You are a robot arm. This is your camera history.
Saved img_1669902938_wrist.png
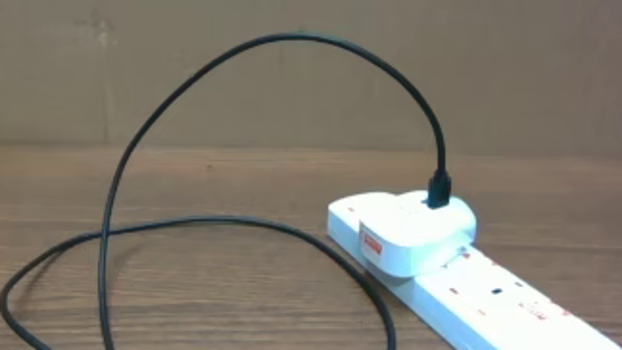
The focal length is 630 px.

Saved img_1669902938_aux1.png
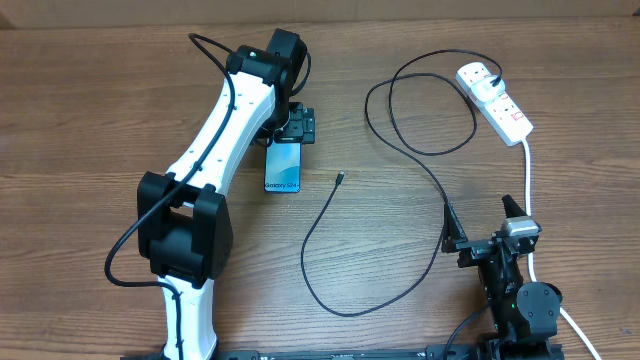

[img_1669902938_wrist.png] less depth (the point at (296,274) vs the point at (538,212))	the point at (296,274)
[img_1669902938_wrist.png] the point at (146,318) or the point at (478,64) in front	the point at (146,318)
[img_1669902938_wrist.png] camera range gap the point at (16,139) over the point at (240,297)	20.7 cm
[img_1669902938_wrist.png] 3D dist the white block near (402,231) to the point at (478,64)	27.2 cm
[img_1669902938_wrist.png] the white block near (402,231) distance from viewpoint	39.8 cm
